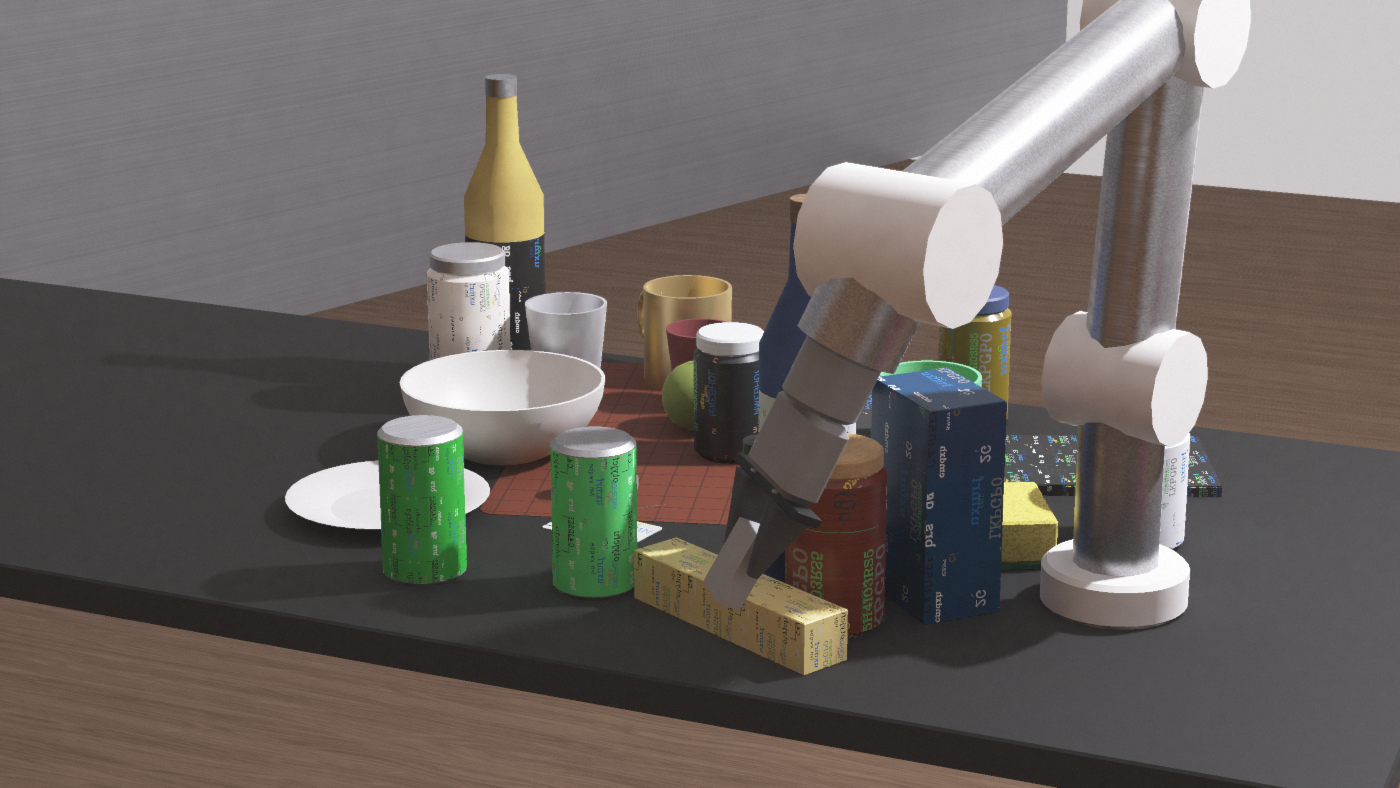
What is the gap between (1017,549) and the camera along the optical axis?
205.0 cm

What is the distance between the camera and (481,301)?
2398mm

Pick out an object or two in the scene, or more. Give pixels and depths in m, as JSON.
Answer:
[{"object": "can", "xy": [422, 500], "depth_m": 1.999}, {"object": "bowl", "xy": [506, 390], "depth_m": 2.397}]

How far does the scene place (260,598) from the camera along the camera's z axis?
2003 mm

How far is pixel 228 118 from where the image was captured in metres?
5.276

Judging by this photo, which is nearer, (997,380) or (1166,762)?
(1166,762)

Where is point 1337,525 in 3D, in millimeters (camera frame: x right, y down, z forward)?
(529, 109, 2152)

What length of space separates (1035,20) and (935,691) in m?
5.642

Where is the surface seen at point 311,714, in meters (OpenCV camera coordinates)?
(-0.540, 0.446, 3.607)

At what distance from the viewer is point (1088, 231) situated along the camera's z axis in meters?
6.218

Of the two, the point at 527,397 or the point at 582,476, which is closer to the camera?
the point at 582,476

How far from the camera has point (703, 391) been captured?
2.284m

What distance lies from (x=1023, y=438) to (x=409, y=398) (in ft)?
1.807

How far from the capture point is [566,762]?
3461 mm

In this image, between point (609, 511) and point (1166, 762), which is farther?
point (609, 511)

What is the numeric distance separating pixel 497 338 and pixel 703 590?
559mm

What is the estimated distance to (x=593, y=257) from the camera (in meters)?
5.991

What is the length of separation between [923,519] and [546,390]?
1.850 ft
